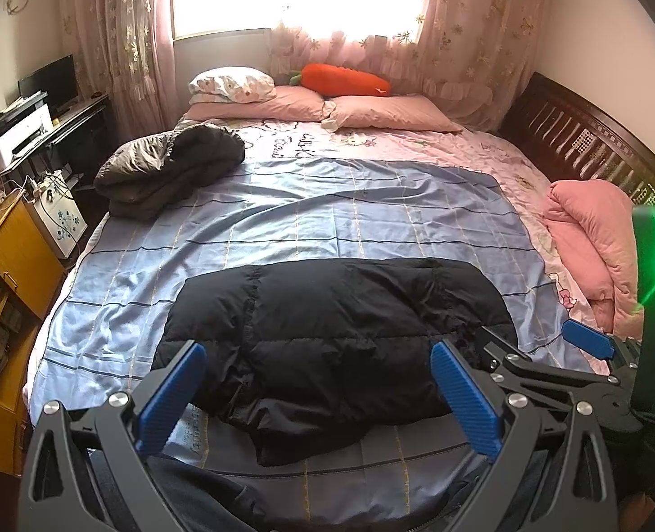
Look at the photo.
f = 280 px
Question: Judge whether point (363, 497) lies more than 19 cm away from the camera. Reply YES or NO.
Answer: YES

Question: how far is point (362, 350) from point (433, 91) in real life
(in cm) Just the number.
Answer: 167.8

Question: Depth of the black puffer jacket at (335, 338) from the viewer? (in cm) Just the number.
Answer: 37.0

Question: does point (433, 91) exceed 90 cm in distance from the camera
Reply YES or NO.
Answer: YES

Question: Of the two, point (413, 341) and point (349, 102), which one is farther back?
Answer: point (349, 102)

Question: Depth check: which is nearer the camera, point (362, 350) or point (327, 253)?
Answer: point (362, 350)

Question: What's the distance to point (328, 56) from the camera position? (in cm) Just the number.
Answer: 123.1

